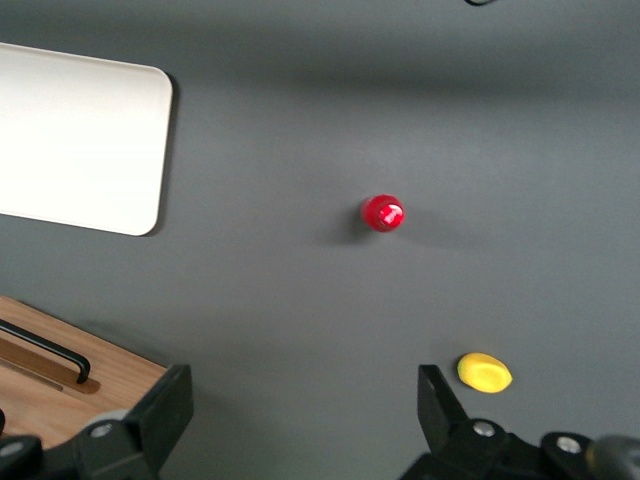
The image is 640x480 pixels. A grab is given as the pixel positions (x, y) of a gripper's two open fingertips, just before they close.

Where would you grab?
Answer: [[456, 381], [507, 362]]

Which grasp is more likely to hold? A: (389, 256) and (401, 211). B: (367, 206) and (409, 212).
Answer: B

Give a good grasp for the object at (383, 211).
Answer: [[381, 239], [391, 192]]

